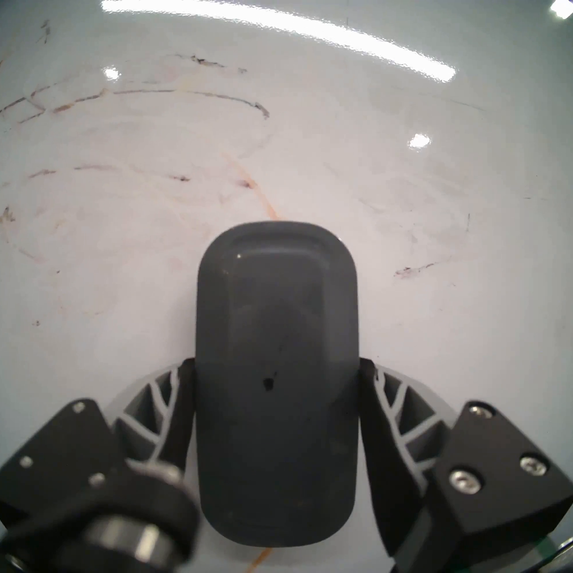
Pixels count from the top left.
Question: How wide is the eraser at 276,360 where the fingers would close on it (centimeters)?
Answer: 5.8

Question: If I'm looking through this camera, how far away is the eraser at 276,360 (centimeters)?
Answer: 9.3

